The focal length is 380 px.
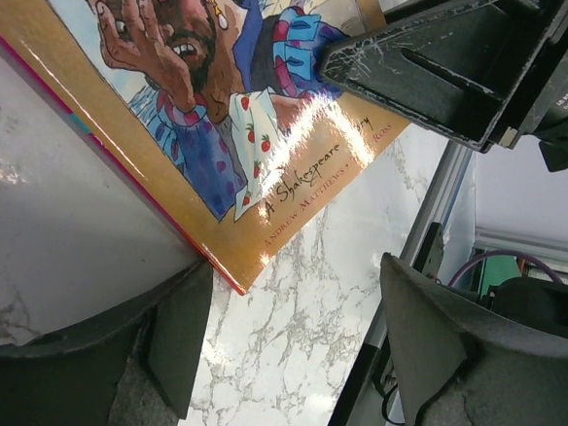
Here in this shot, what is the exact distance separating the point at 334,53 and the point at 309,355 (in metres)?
0.181

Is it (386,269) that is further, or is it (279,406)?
(279,406)

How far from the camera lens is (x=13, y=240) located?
0.319 ft

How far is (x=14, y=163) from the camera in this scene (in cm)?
9.5

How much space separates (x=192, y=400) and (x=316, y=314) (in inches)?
4.01

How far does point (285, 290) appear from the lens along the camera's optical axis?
206 millimetres

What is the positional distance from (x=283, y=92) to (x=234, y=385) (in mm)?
137

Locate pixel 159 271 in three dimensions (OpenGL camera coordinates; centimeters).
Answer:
(-4.4, -2.1, -13.5)

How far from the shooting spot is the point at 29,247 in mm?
101

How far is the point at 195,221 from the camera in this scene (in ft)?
0.456

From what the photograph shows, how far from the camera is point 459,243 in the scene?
0.586m

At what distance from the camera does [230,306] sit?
171 millimetres

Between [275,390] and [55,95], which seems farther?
[275,390]

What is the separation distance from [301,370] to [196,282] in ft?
0.450

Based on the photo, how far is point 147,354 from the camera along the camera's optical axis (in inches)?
3.48

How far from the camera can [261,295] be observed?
0.188m

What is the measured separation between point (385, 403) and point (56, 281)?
355 mm

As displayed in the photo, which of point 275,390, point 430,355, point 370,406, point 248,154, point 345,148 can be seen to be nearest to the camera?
point 430,355

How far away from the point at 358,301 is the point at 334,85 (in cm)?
18.9

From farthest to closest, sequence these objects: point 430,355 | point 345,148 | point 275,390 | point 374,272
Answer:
point 374,272 → point 275,390 → point 345,148 → point 430,355

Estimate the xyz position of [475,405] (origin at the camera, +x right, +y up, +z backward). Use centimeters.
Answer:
(3.5, -3.5, -6.7)

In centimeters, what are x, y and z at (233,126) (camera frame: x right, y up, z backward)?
(-1.8, 3.2, -14.1)

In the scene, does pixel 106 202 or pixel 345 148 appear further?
pixel 345 148
